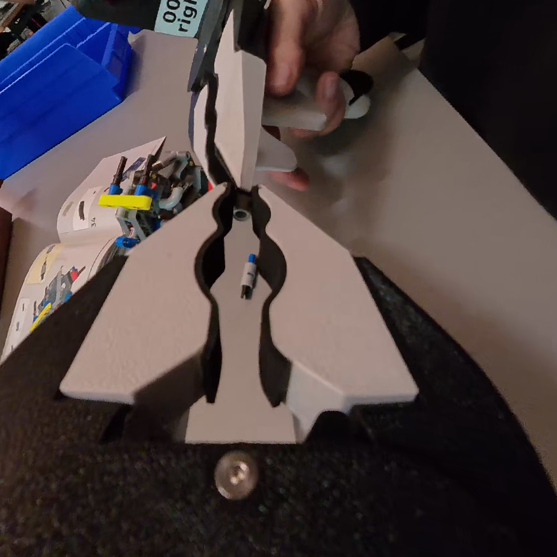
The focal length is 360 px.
The range from the camera to the spot at pixel column 78, row 4 is 6.9 inches.
The range from the camera to the spot at pixel column 6, row 16 is 87.7 inches.
The range from the camera to the spot at pixel column 324, row 201 is 9.7 inches.
The range from the camera to the spot at pixel column 345, row 207 is 9.3 inches.
The range from the camera to the spot at pixel column 97, row 100 is 18.1 inches.
The range from the camera to the spot at pixel column 524, row 187 is 7.7 inches.
The distance from the camera to the spot at pixel column 288, row 267 is 3.7 inches.
